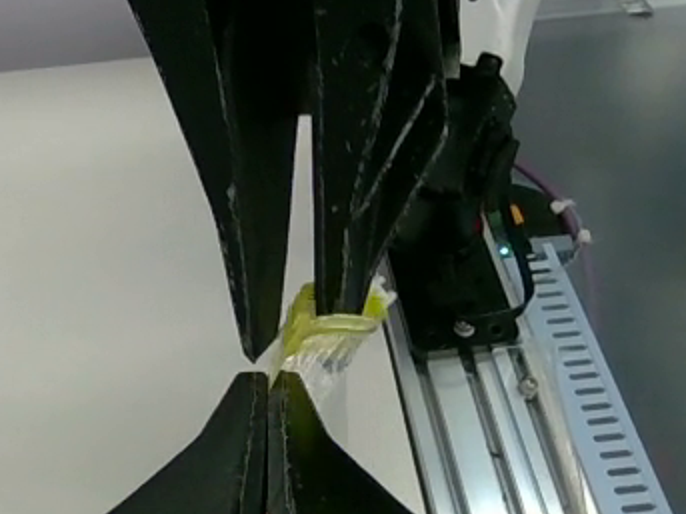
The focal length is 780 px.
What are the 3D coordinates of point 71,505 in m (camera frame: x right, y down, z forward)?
(-0.154, 0.141, 0.424)

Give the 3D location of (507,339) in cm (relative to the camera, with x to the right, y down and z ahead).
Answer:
(10.3, 5.3, 50.8)

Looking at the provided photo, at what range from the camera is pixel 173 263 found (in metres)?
0.548

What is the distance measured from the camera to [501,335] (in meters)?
0.509

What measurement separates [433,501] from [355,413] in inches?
2.78

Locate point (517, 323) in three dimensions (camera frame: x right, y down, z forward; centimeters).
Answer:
(11.2, 4.3, 52.0)

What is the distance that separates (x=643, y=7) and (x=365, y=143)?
694 millimetres

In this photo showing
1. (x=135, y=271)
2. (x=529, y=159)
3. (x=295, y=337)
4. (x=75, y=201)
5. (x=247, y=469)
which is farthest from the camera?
(x=529, y=159)

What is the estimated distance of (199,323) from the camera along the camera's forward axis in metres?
0.514

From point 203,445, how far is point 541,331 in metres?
0.441

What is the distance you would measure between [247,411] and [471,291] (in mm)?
415

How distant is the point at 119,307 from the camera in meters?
0.521

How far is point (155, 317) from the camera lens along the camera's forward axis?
0.515m

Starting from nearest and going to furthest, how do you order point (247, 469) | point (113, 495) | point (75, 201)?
point (247, 469)
point (113, 495)
point (75, 201)

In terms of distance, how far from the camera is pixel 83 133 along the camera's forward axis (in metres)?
0.641

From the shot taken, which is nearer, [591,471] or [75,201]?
[591,471]

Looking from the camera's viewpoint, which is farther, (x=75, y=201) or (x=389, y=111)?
(x=75, y=201)

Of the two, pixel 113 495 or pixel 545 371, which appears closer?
pixel 113 495

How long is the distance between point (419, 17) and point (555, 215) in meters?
0.419

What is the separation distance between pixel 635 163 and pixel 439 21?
483mm

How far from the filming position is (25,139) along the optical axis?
63.3 centimetres

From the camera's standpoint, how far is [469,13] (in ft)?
1.475

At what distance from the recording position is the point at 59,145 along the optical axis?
2.069 feet
